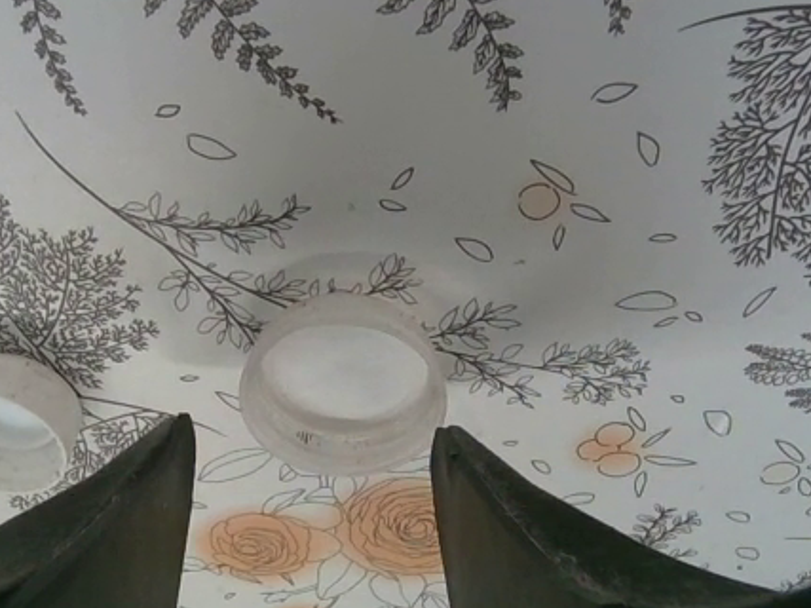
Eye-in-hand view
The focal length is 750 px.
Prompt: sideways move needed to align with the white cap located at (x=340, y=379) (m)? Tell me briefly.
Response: Should be 0.006 m right.

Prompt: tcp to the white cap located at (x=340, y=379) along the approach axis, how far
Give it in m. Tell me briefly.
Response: About 0.015 m, forward only.

